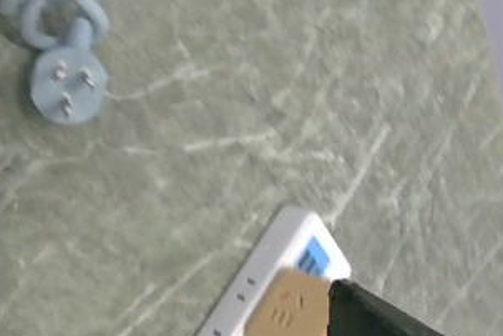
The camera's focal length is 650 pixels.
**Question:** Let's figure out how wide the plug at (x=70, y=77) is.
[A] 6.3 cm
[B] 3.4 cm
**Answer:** [B]

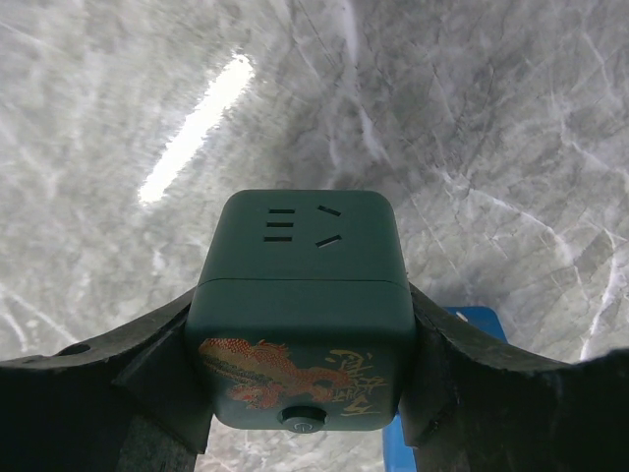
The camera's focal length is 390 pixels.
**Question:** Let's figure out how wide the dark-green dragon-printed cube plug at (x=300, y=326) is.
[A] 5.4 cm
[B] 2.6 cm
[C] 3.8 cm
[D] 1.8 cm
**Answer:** [A]

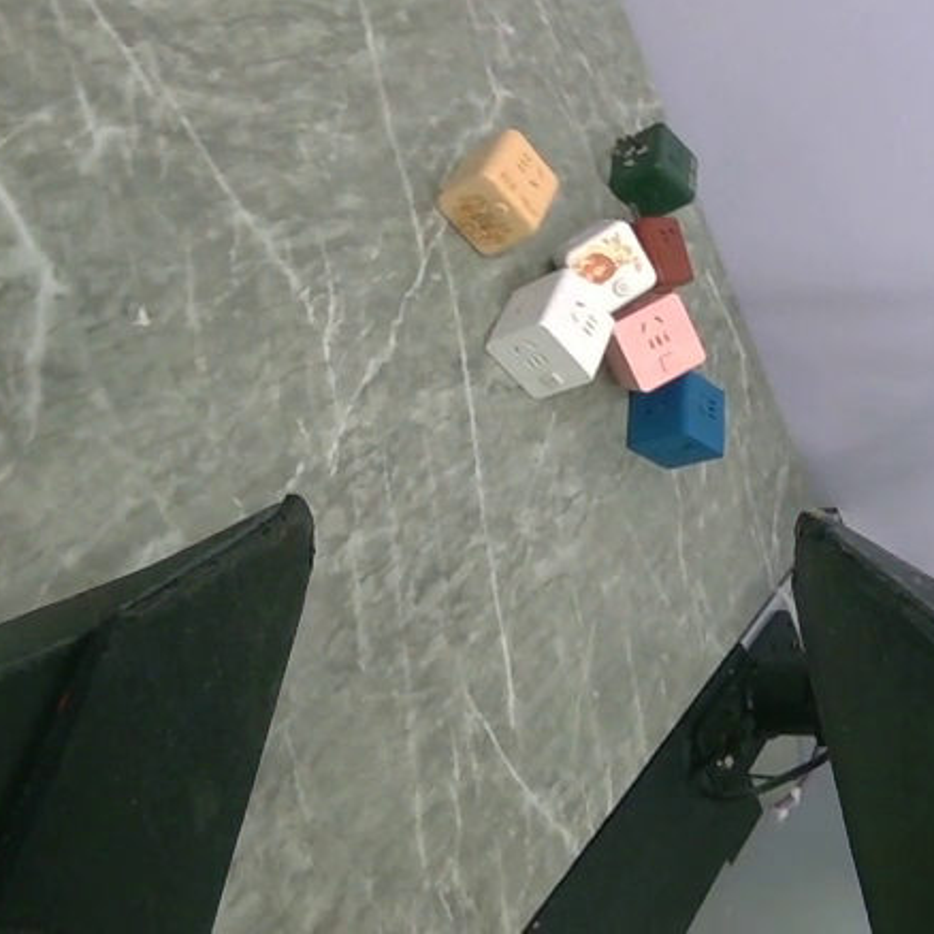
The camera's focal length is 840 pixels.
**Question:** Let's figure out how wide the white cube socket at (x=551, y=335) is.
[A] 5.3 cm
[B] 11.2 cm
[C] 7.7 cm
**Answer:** [C]

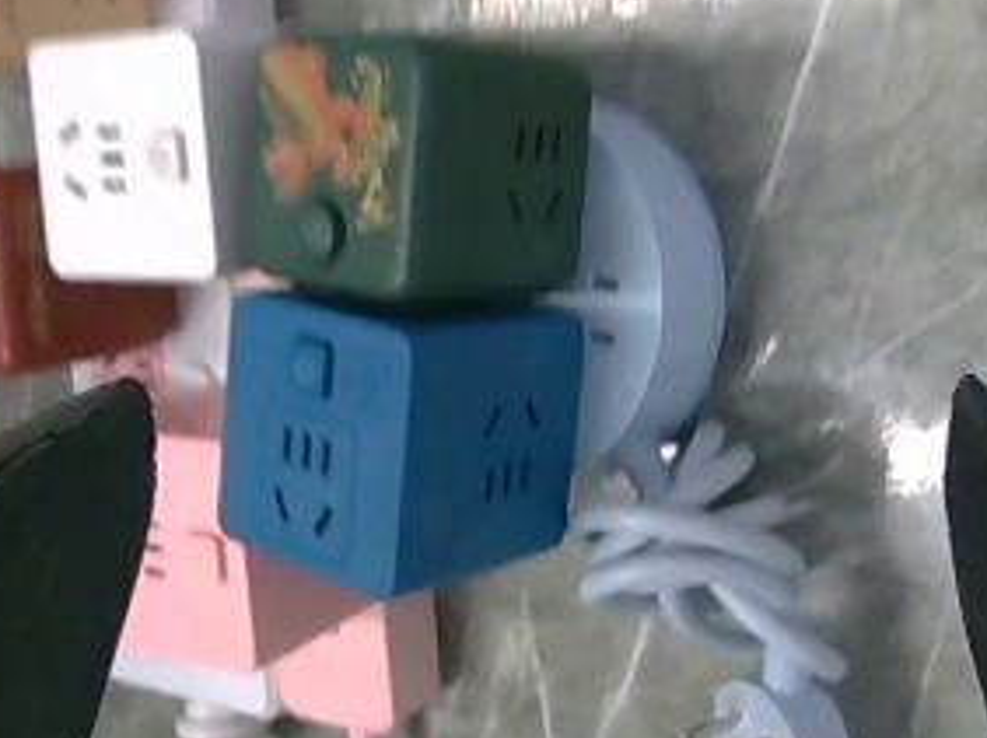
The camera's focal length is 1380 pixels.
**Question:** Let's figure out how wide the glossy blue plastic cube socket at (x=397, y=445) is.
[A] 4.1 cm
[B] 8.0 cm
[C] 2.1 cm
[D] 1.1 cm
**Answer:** [B]

